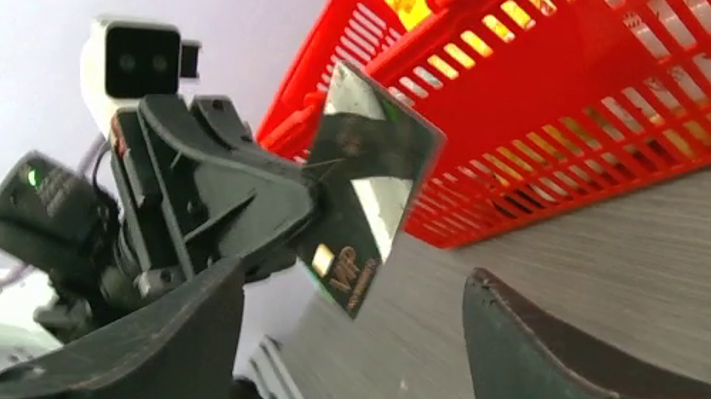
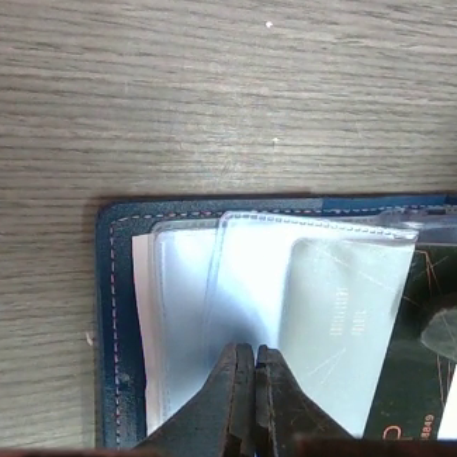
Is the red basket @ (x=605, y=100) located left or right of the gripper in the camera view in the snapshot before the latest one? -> right
